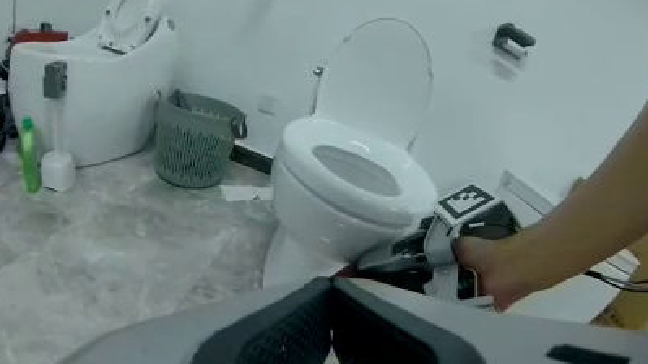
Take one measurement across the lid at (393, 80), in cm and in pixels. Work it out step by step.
True span ≈ 34.7 cm
Edges: (330, 57), (429, 93)
Span in the image = √((429 − 330)² + (93 − 57)²) = 105 px
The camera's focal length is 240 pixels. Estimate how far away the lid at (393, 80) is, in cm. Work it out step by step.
Depth = focal length × true span ÷ span in the image = 240 × 34.7 ÷ 105 = 79.3 cm
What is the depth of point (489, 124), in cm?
109.5
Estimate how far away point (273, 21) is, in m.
1.054
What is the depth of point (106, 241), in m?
0.509
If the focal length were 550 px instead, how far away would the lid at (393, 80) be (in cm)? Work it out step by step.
Depth = focal length × true span ÷ span in the image = 550 × 34.7 ÷ 105 = 181.8 cm
